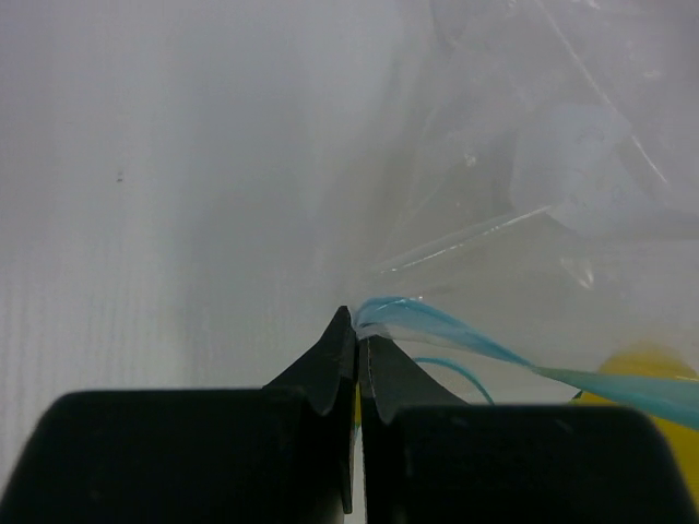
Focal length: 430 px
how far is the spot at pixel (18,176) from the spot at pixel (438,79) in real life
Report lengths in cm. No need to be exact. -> 20 centimeters.
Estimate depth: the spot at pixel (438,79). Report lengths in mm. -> 233 millimeters.
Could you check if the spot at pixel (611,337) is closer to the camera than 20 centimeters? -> No.
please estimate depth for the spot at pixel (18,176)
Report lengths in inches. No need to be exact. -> 7 inches.
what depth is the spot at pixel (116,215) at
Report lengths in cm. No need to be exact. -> 19 centimeters.
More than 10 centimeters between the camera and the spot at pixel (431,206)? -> Yes.
